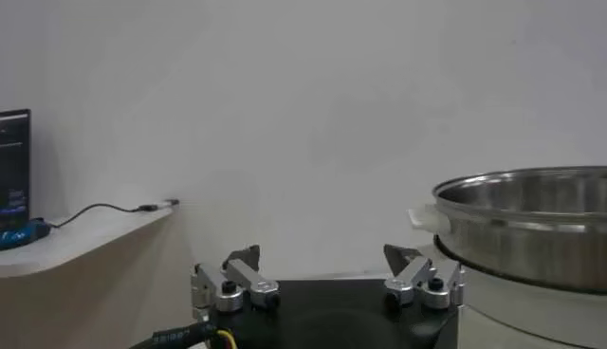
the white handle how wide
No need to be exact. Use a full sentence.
The width of the white handle is 4 cm.
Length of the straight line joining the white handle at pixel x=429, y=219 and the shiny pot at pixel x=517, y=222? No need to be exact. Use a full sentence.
The distance of the white handle at pixel x=429, y=219 from the shiny pot at pixel x=517, y=222 is about 12 cm.
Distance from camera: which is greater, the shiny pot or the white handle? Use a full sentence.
Between the white handle and the shiny pot, the one that lies farther from the camera is the white handle.
